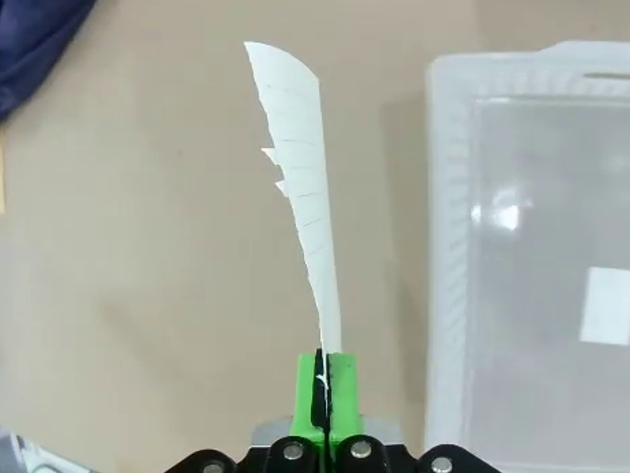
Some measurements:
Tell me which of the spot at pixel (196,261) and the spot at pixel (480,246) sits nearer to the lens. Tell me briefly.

The spot at pixel (480,246), by the look of it.

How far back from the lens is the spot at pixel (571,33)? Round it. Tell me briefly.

It's roughly 0.27 metres from the lens.

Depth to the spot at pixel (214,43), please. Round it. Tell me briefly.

That's 0.38 metres.

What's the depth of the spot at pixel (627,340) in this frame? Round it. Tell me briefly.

About 0.28 metres.

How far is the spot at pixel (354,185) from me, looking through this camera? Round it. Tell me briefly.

Roughly 0.35 metres from the viewpoint.

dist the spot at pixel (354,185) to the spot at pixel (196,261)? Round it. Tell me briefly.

Roughly 0.16 metres.

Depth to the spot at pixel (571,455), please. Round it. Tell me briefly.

Maybe 0.30 metres.

